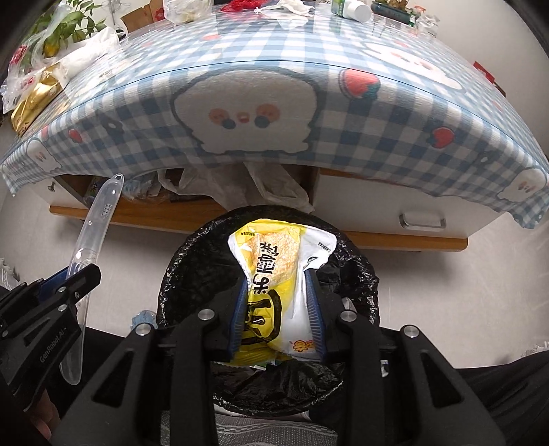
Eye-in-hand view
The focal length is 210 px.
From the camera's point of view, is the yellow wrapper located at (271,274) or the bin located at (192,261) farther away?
the bin
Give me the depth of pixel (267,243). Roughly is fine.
12cm
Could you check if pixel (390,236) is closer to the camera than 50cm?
yes
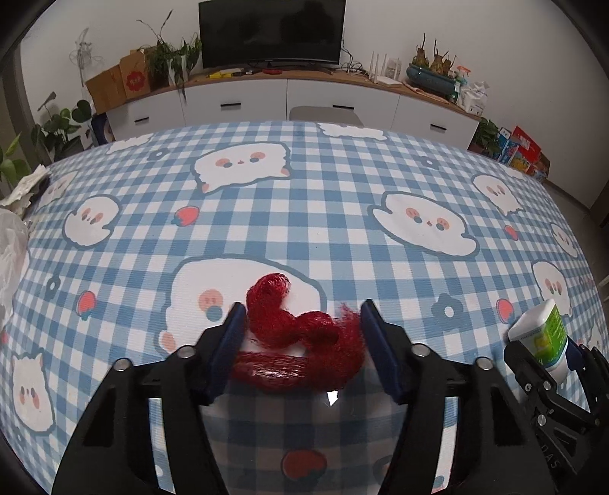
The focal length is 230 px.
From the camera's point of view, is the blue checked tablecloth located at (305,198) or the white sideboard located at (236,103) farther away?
the white sideboard
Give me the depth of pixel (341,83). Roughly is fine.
91cm
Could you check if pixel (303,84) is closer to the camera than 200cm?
yes
